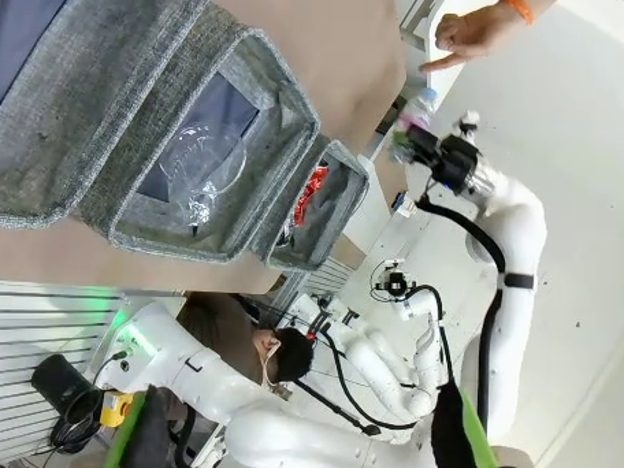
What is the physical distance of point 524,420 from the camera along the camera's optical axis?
121.63 inches

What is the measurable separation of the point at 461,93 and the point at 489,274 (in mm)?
1295

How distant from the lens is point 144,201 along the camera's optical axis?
521mm

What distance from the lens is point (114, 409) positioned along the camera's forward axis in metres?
0.934

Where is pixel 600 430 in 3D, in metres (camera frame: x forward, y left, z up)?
(2.708, -1.925, -1.239)

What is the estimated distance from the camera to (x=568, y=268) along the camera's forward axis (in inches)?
124.74

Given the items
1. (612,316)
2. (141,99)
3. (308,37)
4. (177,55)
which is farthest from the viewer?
(612,316)

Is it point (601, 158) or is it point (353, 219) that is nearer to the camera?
point (353, 219)

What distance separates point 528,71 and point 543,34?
1.257 feet

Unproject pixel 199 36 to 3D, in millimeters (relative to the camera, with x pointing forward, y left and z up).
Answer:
(373, 88, 161)

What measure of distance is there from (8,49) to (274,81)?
309 millimetres

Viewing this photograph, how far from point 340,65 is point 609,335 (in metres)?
3.157

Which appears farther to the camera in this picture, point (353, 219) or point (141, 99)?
point (353, 219)

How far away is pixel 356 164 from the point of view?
2.873ft

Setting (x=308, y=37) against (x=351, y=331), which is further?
(x=351, y=331)

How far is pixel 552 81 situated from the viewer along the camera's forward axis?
2.488 metres

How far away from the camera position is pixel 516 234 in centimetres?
84.8

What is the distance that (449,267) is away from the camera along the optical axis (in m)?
3.499

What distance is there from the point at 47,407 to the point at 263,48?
782 millimetres

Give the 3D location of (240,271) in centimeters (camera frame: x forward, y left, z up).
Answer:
(89.3, 13.0, -6.8)

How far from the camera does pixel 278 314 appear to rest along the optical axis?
6.217 ft

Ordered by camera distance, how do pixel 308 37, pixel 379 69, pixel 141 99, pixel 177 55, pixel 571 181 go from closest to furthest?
1. pixel 141 99
2. pixel 177 55
3. pixel 308 37
4. pixel 379 69
5. pixel 571 181

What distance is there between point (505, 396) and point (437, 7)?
0.908m
